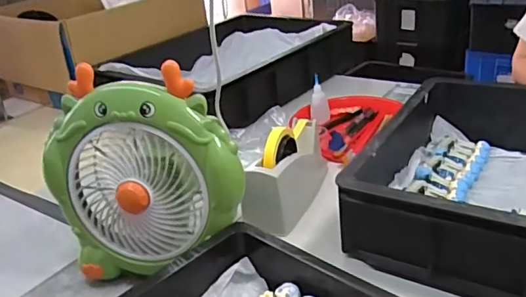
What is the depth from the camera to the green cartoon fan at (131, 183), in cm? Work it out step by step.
Opposite edges: (163, 62), (163, 267)
Physical span parallel to the image plane ≈ 26.4 cm
Span in the image = 267 - 62 = 205 px
Focal length ≈ 500 px
Distance = focal length * physical span / span in the image = 500 * 26.4 / 205 = 64.4 cm
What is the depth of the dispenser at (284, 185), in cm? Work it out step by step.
Opposite edges: (315, 122), (249, 224)
Physical span parallel to the image plane ≈ 19.4 cm
Span in the image = sqrt((315 - 249)^2 + (224 - 122)^2) = 121 px
Distance = focal length * physical span / span in the image = 500 * 19.4 / 121 = 80.2 cm
